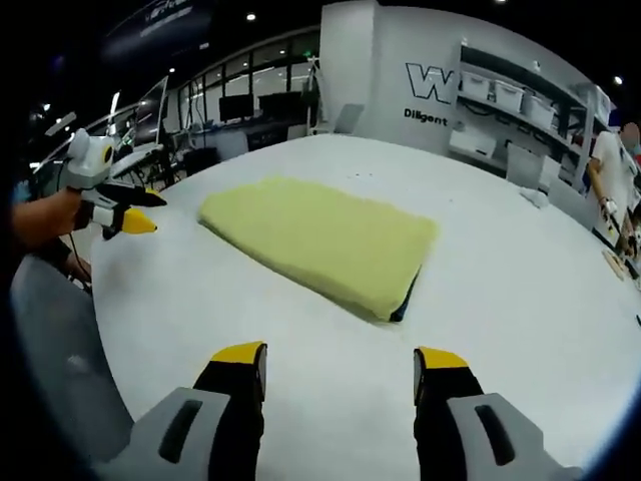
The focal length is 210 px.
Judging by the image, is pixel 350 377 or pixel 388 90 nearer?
pixel 350 377

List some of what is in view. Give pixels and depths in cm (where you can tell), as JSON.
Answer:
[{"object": "folded garment", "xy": [321, 241], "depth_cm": 27.0}, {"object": "table", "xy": [521, 290]}]

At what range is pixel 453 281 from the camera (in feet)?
0.745

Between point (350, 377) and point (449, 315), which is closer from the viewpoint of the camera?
point (350, 377)

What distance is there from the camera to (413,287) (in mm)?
220

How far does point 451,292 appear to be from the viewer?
214 mm

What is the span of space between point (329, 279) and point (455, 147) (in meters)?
1.990

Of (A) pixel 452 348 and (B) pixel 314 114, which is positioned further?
(B) pixel 314 114

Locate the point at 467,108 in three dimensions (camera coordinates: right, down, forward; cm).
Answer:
(152.5, -161.6, 162.1)

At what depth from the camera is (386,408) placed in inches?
4.86

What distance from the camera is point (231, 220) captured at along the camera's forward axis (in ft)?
0.992

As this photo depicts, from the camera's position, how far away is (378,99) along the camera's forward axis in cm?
208.8

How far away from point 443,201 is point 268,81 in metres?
4.223

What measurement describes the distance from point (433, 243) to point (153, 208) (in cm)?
60.0

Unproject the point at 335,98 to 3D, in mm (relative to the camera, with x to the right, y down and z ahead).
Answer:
(29, -1815, 2043)

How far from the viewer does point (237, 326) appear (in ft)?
0.577

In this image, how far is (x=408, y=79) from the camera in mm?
1762

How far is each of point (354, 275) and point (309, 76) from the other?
2.737 meters
